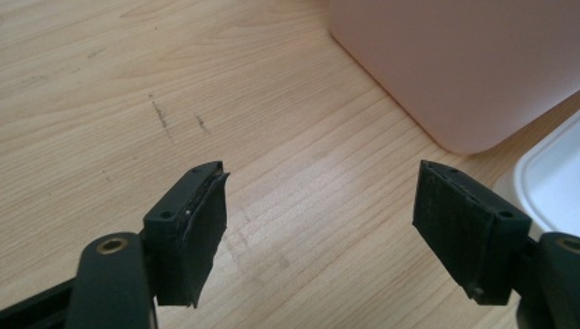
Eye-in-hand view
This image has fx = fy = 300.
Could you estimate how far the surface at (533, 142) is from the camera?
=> Around 198 mm
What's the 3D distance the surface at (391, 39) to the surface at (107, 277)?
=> Around 184 mm
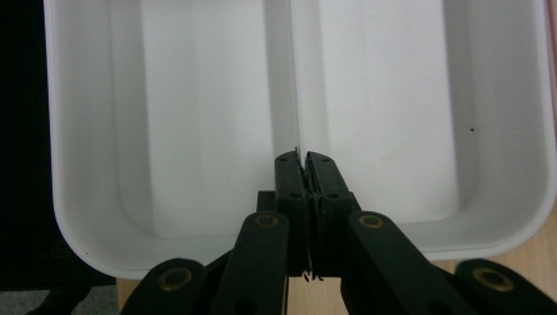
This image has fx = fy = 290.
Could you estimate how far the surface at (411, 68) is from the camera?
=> Around 192 mm
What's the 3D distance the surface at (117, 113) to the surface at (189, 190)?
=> Around 70 mm
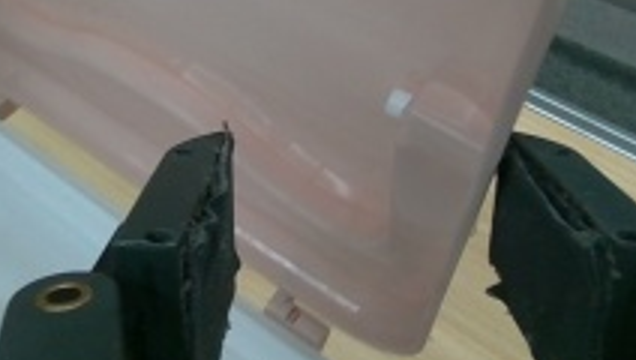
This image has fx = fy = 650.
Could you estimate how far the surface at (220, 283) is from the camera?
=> Around 90 mm
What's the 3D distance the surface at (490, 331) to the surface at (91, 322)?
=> Around 300 mm
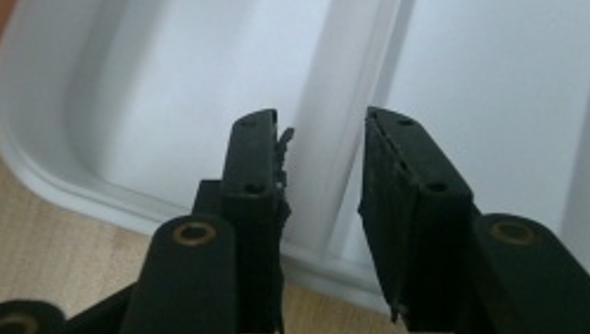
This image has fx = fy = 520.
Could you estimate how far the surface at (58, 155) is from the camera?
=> Around 122 mm
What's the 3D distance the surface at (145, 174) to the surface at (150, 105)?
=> Around 18 mm
